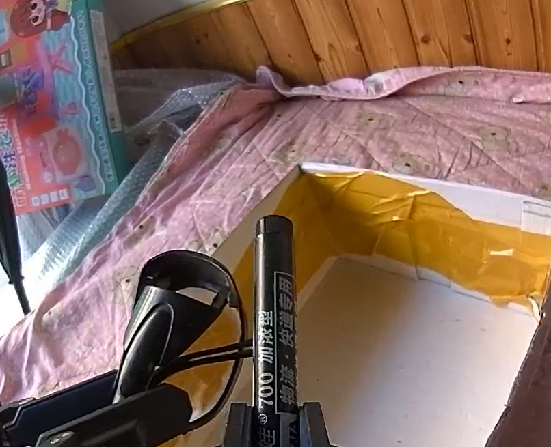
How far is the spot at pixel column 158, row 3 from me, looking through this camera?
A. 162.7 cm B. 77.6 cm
B
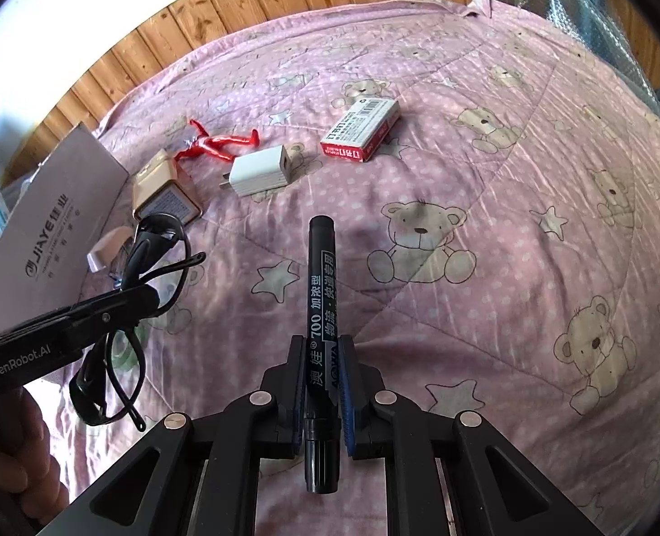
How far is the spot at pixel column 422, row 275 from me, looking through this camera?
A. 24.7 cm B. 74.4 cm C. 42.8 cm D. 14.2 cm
D
